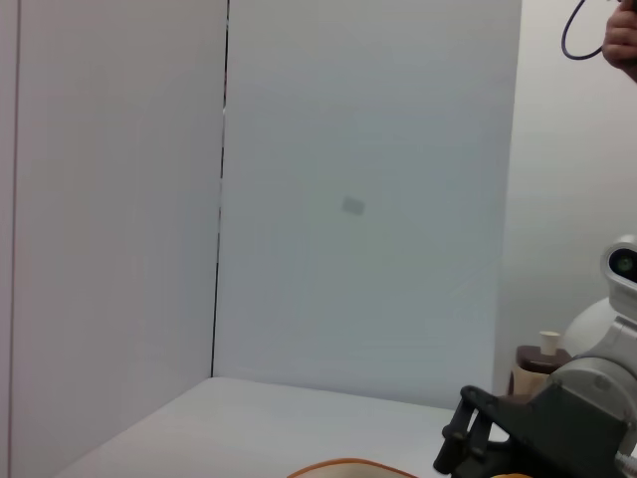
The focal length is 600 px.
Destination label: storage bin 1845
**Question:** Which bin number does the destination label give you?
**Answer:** Bin 1845

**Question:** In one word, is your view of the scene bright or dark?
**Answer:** Bright

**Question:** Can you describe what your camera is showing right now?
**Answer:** A white table enclosed by plain pale panels, with a grey and black robotic device at the lower right, an orange-rimmed object at the bottom edge and part of a hand at the top right.

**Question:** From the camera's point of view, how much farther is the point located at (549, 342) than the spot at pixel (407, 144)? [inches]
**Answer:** ~77.9 in

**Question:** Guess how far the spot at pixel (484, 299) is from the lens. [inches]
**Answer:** ~32.8 in

